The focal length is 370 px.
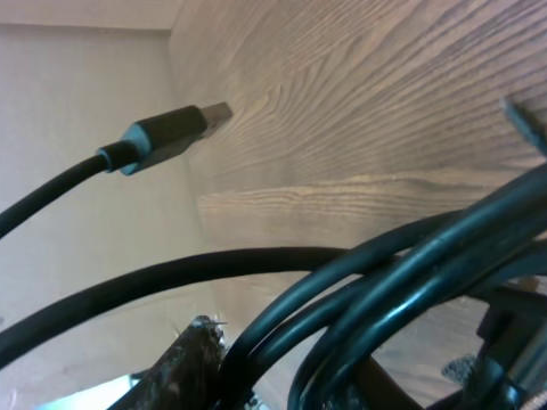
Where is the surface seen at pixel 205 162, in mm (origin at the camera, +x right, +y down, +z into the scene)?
(-142, -90, 778)

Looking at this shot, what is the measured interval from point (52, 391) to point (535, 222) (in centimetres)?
97.0

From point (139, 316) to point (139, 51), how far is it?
0.623 metres

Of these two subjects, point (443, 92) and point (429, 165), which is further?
point (429, 165)

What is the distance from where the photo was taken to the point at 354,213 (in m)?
0.363

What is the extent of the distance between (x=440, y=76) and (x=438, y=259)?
21.7 centimetres

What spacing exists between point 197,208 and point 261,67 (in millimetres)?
500

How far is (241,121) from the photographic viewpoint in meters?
0.573

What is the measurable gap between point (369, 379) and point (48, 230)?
87.7 cm

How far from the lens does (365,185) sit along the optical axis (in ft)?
1.118

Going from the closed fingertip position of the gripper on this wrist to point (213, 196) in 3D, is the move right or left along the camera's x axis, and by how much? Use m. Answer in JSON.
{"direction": "left", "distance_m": 0.124}

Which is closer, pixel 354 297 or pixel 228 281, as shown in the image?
pixel 354 297

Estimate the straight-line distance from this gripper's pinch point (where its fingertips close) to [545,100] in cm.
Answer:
20.0

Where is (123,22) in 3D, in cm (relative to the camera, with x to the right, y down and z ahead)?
(-31.0, -37.9, 76.2)

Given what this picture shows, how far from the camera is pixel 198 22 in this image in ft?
2.171

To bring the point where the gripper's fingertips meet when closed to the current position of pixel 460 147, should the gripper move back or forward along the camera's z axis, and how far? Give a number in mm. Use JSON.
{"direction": "forward", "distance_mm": 152}

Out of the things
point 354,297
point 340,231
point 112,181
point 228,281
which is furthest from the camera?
point 112,181

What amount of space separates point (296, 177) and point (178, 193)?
53.0 centimetres

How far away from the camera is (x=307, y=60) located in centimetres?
38.7

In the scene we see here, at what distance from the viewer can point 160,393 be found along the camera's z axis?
0.061 meters

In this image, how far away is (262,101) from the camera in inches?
19.40

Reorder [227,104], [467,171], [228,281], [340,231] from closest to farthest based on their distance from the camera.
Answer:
[467,171]
[340,231]
[227,104]
[228,281]

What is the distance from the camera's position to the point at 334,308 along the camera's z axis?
0.083m

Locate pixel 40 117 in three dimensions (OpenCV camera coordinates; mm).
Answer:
(-489, -183, 776)

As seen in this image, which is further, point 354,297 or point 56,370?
point 56,370

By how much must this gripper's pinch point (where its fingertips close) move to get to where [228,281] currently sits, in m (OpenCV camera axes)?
(-0.096, 0.130, 0.698)

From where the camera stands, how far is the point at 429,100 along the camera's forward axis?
26.2 centimetres
